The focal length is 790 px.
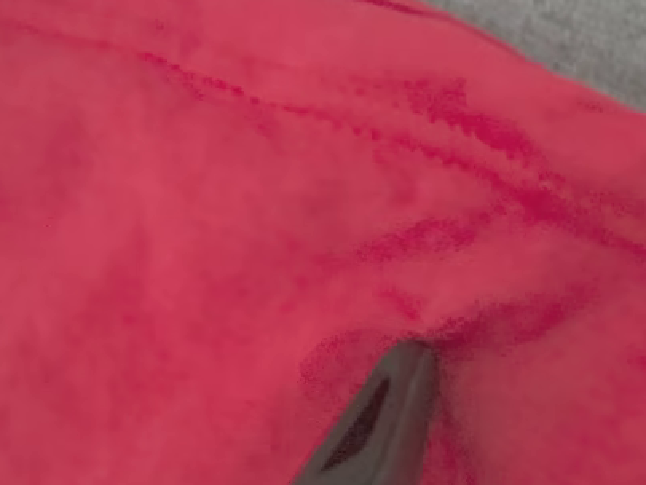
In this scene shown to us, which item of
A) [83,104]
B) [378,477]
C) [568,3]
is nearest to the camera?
[378,477]

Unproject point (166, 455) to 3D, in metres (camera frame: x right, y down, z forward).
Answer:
(-0.020, 0.028, 0.117)

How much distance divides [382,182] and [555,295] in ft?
0.092

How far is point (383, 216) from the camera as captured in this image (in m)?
0.108

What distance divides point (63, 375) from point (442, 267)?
0.182ft

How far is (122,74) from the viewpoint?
0.415 feet

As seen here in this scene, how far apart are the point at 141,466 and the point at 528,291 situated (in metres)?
0.057

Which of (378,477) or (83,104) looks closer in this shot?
(378,477)

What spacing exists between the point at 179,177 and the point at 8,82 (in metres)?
0.032

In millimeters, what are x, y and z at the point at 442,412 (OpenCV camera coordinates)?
(15, 22, 105)

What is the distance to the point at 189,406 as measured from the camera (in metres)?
0.117

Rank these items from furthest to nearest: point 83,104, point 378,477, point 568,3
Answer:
point 83,104 > point 568,3 > point 378,477

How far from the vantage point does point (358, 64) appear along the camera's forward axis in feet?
0.358

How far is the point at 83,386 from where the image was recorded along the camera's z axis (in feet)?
0.406

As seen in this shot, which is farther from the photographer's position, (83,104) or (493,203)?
(83,104)

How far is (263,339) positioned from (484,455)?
33mm

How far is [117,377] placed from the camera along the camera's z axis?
0.399ft

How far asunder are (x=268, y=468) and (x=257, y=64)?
0.054m

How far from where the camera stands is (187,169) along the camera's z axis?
0.392ft

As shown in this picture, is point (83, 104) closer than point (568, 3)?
No

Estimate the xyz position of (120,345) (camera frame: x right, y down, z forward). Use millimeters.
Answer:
(-26, 14, 122)

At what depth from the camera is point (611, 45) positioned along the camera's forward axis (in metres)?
0.104

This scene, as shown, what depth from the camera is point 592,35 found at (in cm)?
10.5
